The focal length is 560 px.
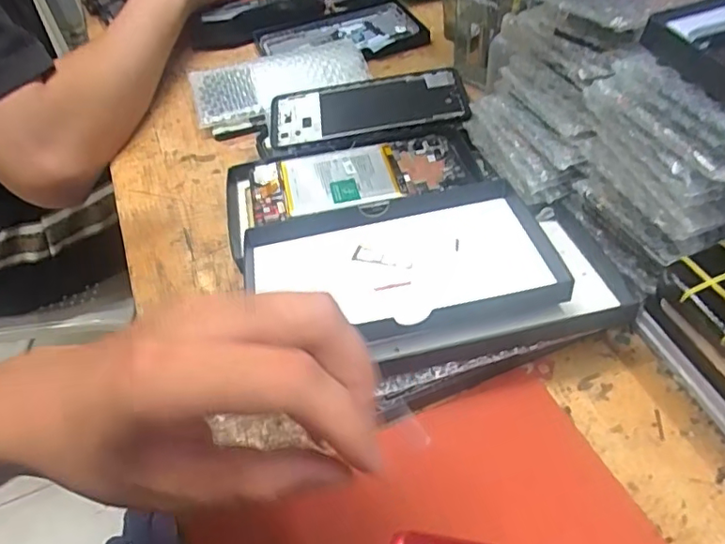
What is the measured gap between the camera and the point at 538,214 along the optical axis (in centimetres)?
37.3

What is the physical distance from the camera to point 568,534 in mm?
266

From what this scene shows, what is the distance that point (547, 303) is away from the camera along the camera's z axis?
297mm

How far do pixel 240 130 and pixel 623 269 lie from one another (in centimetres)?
34.2

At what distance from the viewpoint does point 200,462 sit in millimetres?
197

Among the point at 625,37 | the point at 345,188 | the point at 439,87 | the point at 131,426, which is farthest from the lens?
the point at 439,87

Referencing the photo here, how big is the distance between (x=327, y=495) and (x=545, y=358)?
0.489 feet

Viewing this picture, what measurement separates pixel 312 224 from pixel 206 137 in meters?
0.20

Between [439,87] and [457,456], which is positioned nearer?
[457,456]

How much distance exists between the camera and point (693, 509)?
0.895 ft

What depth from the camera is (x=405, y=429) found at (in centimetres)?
30.4

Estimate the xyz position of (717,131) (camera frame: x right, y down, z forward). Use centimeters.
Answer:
(15.3, -6.1, 24.2)

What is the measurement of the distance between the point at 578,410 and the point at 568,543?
74 millimetres

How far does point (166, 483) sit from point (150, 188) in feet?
1.08

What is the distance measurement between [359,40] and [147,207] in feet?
0.93

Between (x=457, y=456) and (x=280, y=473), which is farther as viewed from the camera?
(x=457, y=456)

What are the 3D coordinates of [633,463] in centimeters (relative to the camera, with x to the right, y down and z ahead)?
(14.0, 9.9, 29.0)

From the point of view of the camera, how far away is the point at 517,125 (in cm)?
37.2

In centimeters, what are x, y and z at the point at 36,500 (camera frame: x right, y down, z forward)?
(-59.5, 41.7, 102.4)

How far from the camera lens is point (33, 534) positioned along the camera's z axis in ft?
3.35

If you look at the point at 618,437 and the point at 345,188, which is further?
the point at 345,188

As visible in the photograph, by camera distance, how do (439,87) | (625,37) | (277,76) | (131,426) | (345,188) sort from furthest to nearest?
(277,76), (439,87), (345,188), (625,37), (131,426)

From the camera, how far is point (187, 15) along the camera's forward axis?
577mm
